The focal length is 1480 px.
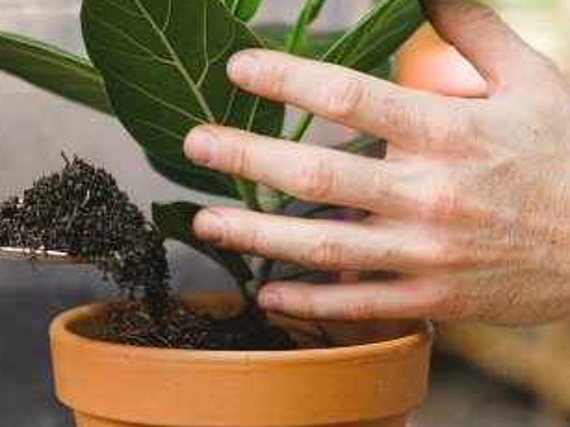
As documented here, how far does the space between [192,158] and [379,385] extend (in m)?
0.16

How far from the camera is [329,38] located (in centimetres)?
102

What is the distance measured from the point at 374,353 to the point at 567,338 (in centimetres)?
300

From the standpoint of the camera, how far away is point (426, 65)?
360 cm

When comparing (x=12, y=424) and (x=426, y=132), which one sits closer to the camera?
(x=426, y=132)

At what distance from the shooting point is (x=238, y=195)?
0.90 meters

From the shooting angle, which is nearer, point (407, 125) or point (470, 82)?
point (407, 125)

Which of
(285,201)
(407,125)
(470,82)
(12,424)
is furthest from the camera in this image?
(470,82)

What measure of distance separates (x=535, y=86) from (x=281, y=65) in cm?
14

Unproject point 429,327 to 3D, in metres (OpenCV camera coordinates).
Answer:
(0.09, 0.07, 0.89)

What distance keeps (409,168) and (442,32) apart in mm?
100

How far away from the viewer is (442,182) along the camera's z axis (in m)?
0.75

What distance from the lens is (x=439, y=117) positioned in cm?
75

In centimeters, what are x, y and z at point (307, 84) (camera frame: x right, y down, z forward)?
(1, -6, 74)

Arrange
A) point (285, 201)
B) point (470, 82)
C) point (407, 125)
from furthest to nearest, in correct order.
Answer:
point (470, 82), point (285, 201), point (407, 125)

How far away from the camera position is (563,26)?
3652 millimetres

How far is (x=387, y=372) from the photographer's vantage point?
81cm

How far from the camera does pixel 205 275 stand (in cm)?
121

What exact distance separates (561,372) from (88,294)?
268cm

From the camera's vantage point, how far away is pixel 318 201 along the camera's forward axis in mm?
747

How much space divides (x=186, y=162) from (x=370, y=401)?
0.18 metres

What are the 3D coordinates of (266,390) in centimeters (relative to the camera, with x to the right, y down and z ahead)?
(-1, 9, 78)

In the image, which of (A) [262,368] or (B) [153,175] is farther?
(B) [153,175]
